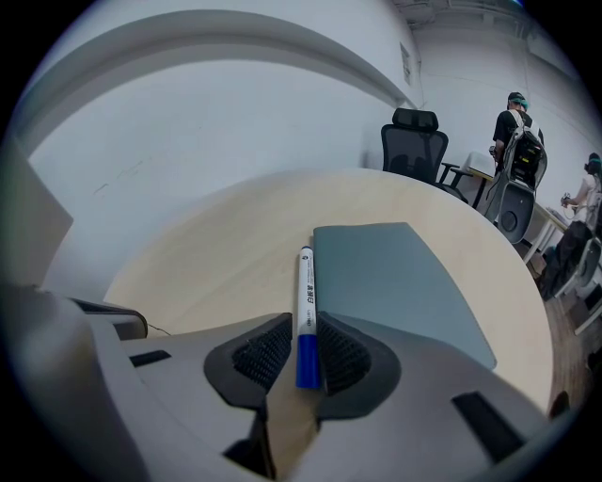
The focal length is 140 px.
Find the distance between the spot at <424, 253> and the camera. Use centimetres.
Maybe 15.5 centimetres.
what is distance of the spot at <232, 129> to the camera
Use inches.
19.1 inches.
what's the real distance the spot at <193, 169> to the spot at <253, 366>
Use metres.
It comes to 0.689 metres.
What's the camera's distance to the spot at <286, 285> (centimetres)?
It's roughly 15.8 centimetres from the lens.
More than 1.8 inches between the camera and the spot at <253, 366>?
Yep
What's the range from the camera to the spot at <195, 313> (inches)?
The depth is 5.3 inches.
